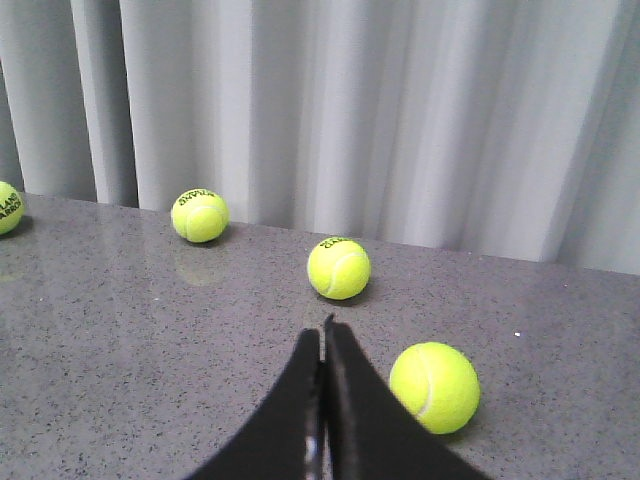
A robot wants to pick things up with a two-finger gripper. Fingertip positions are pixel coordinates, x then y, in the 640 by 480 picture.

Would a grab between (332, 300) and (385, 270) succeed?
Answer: No

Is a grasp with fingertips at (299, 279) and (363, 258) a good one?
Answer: Yes

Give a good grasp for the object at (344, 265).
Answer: [[298, 266], [379, 275]]

